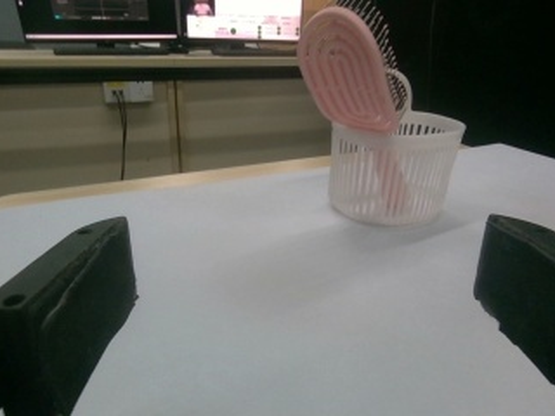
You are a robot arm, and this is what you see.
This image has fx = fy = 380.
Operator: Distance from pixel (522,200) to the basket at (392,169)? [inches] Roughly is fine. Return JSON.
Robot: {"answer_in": 9}
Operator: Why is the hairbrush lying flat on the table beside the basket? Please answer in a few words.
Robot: It is actually standing inside the basket.
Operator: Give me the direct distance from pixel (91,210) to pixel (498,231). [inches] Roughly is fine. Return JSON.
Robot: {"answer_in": 15}
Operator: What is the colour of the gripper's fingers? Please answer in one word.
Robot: Black
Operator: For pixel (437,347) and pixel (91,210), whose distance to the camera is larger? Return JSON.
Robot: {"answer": "pixel (91,210)"}
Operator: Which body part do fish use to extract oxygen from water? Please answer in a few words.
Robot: Fish use their gills.
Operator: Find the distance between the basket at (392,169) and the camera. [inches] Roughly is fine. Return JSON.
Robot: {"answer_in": 13}
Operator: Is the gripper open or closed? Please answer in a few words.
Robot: The gripper is open.
